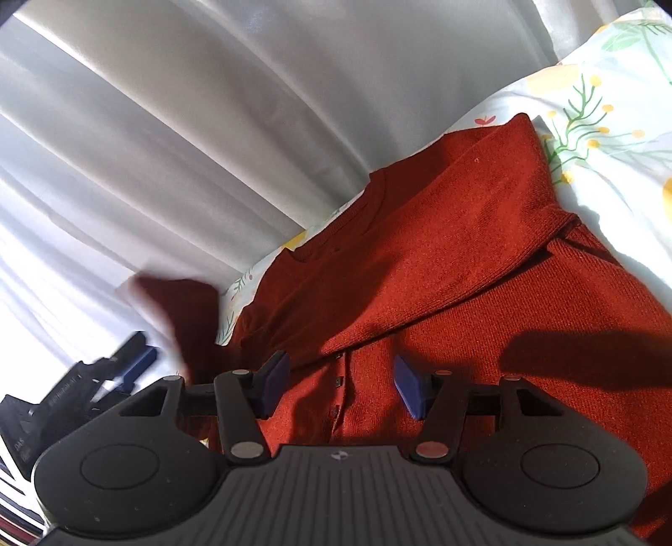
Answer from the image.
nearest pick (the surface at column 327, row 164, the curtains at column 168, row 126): The curtains at column 168, row 126.
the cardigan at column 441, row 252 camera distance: 23.0 cm.
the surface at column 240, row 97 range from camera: 37.0 cm.
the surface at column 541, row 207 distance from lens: 17.0 cm.
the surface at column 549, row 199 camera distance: 16.9 cm.
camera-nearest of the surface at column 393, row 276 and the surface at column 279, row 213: The surface at column 393, row 276.
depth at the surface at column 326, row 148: 43.7 cm.
